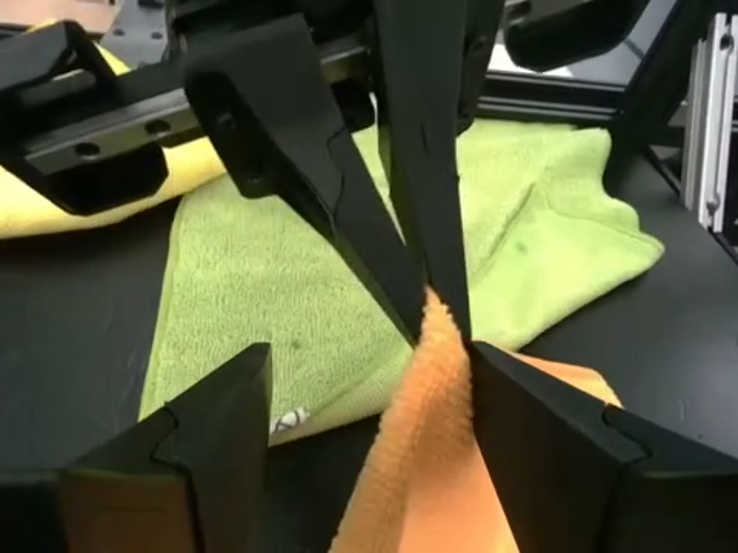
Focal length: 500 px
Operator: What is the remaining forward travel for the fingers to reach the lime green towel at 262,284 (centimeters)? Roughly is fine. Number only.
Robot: 15
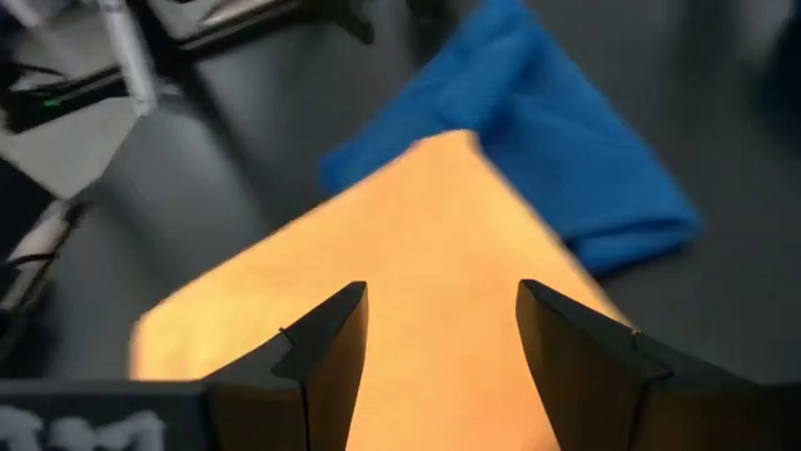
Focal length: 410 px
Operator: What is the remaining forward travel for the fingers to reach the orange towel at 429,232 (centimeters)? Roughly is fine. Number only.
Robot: 9
